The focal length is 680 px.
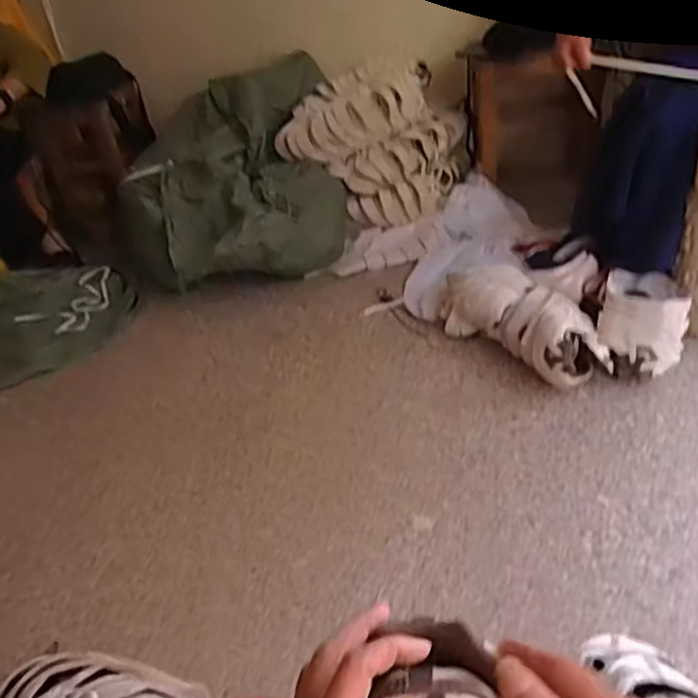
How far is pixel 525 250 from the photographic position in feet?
5.382

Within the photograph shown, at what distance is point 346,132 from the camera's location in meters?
1.765

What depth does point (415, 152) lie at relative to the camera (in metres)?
1.826

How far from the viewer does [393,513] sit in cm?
107.6

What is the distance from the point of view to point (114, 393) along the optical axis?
1.379m

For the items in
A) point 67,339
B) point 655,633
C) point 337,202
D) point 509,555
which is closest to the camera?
point 655,633

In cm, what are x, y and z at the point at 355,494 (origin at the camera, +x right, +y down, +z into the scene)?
(1.0, 24.2, 112.6)

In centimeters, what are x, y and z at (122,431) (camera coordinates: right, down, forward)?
(-43.5, 15.9, 130.2)

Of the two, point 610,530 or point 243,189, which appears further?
point 243,189

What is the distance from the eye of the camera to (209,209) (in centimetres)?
168.0

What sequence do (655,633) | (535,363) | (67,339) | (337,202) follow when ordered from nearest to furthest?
1. (655,633)
2. (535,363)
3. (67,339)
4. (337,202)

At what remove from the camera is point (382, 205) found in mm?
1791

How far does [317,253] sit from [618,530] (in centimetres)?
98.3

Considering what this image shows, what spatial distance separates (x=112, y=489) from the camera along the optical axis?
3.894 feet

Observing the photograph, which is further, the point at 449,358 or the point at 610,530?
the point at 449,358

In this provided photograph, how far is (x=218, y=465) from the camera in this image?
1.210 meters

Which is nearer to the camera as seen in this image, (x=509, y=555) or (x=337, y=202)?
(x=509, y=555)

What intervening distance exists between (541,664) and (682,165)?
3.674 ft

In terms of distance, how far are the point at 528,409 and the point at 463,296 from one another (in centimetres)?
26.2

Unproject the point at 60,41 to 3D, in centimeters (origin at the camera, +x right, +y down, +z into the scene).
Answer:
(-87.7, -93.6, 206.1)

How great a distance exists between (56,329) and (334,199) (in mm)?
734

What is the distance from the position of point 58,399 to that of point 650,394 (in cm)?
113.8

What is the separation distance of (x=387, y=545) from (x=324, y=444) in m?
0.260
